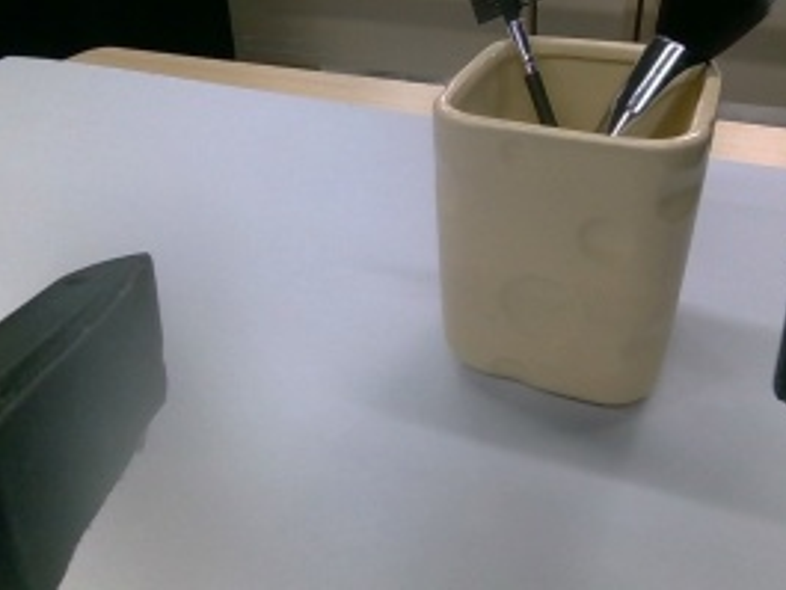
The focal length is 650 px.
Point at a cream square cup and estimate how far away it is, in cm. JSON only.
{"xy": [573, 226], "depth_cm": 18.9}
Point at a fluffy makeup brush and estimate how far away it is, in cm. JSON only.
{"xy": [698, 19], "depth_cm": 20.1}
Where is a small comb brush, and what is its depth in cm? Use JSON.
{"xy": [508, 7], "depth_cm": 23.8}
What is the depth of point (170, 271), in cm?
32.0
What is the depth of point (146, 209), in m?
0.37
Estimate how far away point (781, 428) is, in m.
0.22
